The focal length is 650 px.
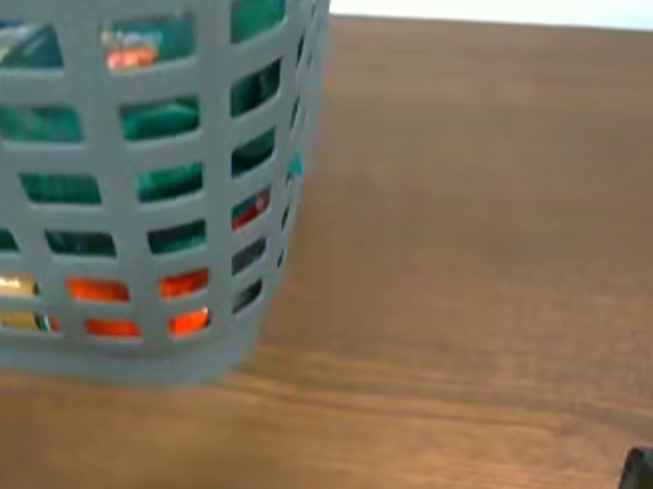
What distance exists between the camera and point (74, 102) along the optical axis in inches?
6.36

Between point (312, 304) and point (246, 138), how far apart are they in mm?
141

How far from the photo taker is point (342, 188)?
0.390 meters

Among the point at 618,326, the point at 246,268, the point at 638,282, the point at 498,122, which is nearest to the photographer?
the point at 246,268

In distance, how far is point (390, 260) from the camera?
34.4 cm

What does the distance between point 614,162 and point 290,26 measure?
304 mm

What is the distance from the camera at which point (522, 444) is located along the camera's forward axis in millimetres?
263

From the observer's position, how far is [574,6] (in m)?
0.567

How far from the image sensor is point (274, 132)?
20.6 cm

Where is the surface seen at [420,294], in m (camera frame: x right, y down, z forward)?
(0.046, 0.025, 0.325)

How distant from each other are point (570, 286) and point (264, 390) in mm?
163

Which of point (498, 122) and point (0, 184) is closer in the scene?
point (0, 184)

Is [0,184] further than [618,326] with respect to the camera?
No

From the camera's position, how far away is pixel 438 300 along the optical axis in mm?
322

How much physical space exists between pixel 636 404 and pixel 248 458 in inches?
6.47

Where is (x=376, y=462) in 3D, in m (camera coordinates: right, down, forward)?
(0.019, 0.086, 0.256)

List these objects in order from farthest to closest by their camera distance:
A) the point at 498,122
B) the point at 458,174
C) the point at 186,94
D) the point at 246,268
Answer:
the point at 498,122, the point at 458,174, the point at 246,268, the point at 186,94

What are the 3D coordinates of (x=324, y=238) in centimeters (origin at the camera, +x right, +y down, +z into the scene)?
(-0.1, -0.3, 35.5)

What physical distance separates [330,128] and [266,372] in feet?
0.678

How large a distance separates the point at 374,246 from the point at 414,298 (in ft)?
0.139

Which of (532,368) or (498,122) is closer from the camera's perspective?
(532,368)

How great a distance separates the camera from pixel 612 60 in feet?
1.719

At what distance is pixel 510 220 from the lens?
37.0 centimetres
